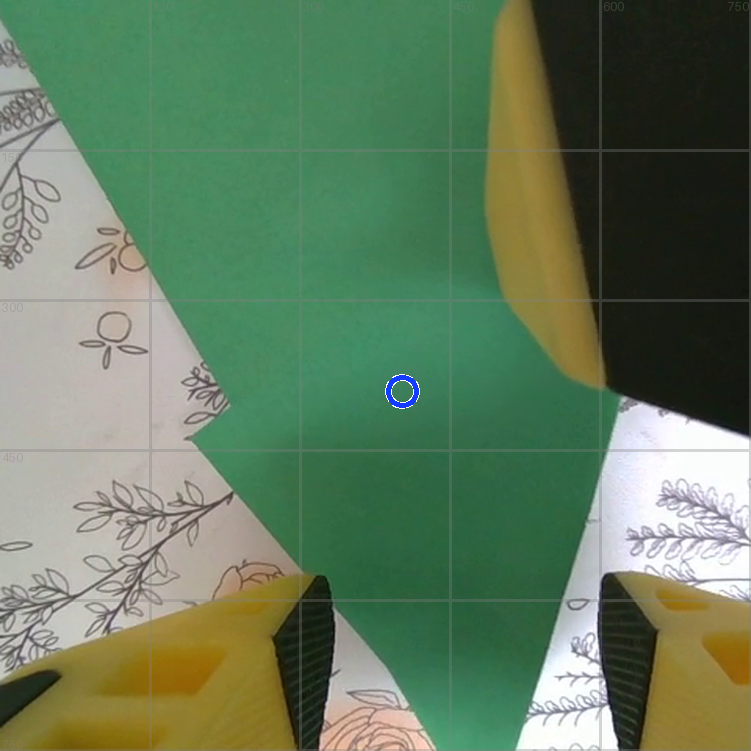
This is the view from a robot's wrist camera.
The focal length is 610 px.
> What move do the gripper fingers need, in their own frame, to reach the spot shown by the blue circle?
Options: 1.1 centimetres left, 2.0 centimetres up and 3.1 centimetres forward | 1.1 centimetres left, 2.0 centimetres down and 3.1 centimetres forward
1.1 centimetres left, 2.0 centimetres up and 3.1 centimetres forward
